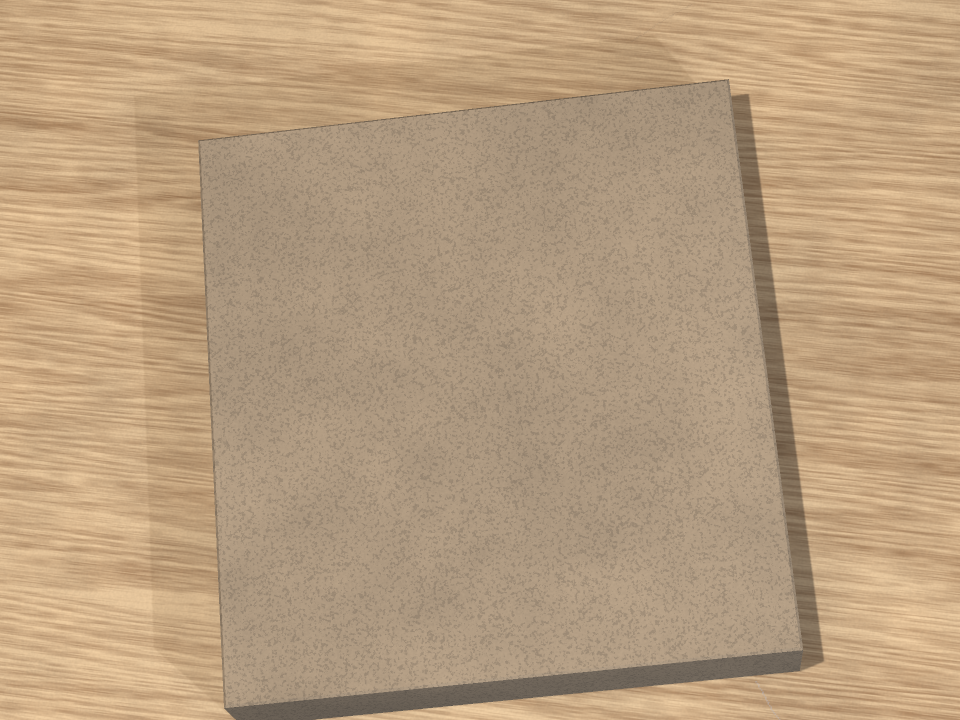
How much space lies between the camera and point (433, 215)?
75.9 centimetres

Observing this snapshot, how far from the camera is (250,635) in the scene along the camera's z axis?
0.719 metres

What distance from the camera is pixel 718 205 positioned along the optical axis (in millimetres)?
751

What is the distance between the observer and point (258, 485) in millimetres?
735

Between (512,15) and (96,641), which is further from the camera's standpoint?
(512,15)

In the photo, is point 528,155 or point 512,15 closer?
point 528,155

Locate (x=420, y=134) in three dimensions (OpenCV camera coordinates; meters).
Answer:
(-0.019, -0.073, 0.769)

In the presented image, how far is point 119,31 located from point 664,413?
0.246 meters

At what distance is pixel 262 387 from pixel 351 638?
0.086 meters

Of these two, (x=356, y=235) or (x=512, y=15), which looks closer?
(x=356, y=235)

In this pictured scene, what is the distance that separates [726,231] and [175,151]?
0.196 metres

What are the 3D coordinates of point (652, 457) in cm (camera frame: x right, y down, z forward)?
(5.3, 3.0, 72.6)

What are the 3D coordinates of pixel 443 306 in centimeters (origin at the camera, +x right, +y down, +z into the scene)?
(-1.2, -1.7, 74.9)

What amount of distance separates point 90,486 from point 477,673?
152 millimetres

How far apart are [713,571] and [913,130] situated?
0.176m

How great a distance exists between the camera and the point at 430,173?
0.764 meters

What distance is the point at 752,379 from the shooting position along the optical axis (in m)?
0.731

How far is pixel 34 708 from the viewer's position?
0.751 meters

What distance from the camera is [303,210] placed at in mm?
764

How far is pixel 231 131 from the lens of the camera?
812 millimetres

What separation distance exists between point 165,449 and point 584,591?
0.505 feet
